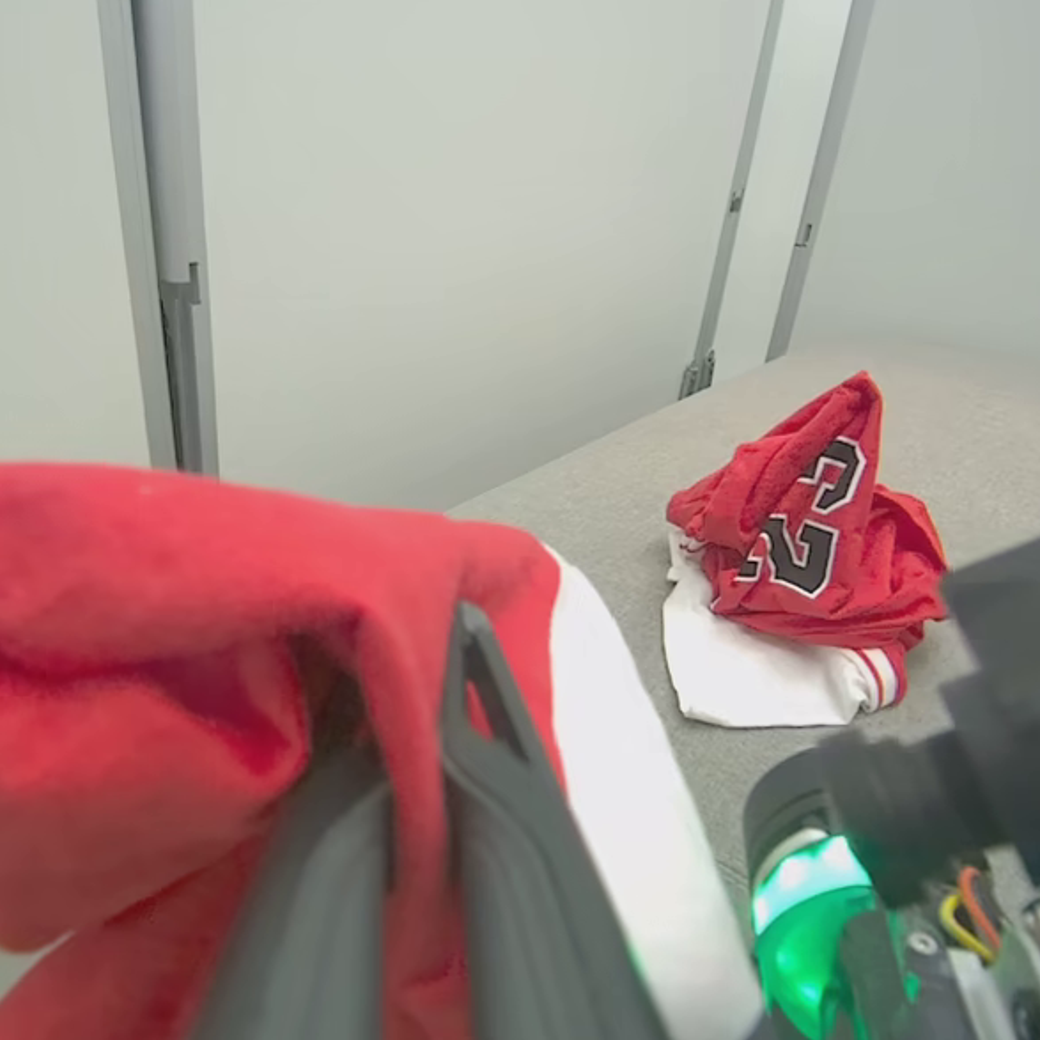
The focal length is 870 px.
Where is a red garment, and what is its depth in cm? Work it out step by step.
Location: (824, 558)
Edge pixels: (710, 607), (923, 505)
Size in the image = sqrt((923 - 710)^2 + (607 - 505)^2) = 236 px
Physical size ≈ 13.2 cm
Distance from the camera = focal length * physical size / size in the image = 870 * 13.2 / 236 = 48.7 cm
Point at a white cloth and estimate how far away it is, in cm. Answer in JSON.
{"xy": [753, 682], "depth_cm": 47.7}
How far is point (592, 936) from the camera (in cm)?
6.5
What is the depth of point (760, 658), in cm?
49.4
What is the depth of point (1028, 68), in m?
1.10
